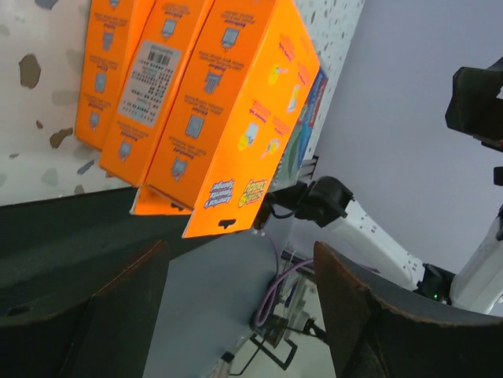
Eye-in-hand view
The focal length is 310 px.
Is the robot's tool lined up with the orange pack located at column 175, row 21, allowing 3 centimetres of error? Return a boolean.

false

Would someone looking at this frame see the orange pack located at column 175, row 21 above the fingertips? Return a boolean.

true

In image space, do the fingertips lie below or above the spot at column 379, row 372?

above

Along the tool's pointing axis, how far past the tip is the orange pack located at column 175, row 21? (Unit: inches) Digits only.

4.7

